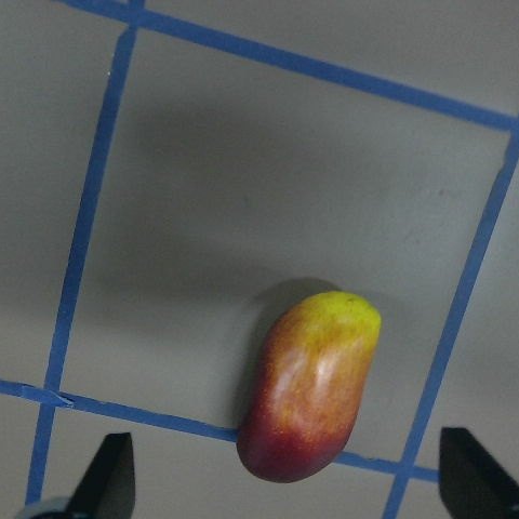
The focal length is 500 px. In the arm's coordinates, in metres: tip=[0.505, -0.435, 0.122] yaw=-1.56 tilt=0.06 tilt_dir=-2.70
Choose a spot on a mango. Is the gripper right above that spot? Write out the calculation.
Mango: pixel (319, 348)
Going straight down, the gripper lands at: (260, 320)
Offset right in the image ~ 0.030 m
Offset up in the image ~ -0.008 m
Image right, in the arm's axes = (cos(yaw), sin(yaw)) = (cos(-1.56), sin(-1.56)) = (0.011, -1.000)
Image up, in the arm's axes = (-sin(yaw), cos(yaw)) = (1.000, 0.011)
Move = offset right * image right + offset up * image up = 0.030 * (0.011, -1.000) + (-0.008) * (1.000, 0.011) = (-0.008, -0.030) m
New position = tip + move = (0.505, -0.435) + (-0.008, -0.030) = (0.497, -0.465) m
Distance to move = sqrt((-0.008)**2 + (-0.030)**2) = 0.031 m
Lined up (within 0.02 m)? 0.031 >= 0.02, so no
